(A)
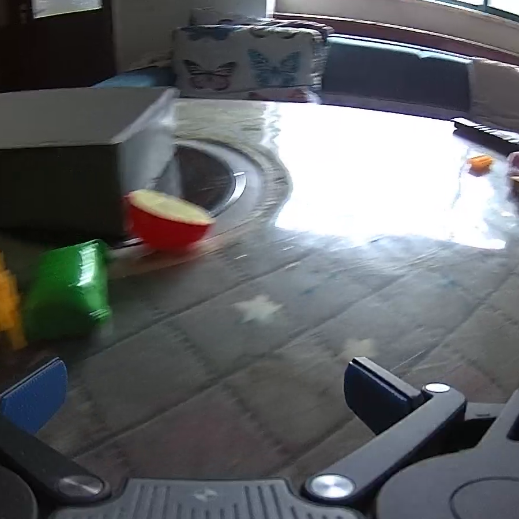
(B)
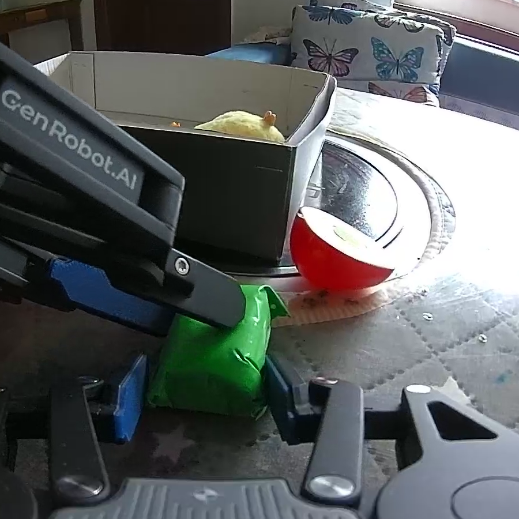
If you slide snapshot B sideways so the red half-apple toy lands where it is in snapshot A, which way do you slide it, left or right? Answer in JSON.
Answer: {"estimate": "left"}
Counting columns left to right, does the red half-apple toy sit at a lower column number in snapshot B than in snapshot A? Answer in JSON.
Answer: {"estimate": "no"}
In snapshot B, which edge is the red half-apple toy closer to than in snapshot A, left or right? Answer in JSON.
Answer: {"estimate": "right"}
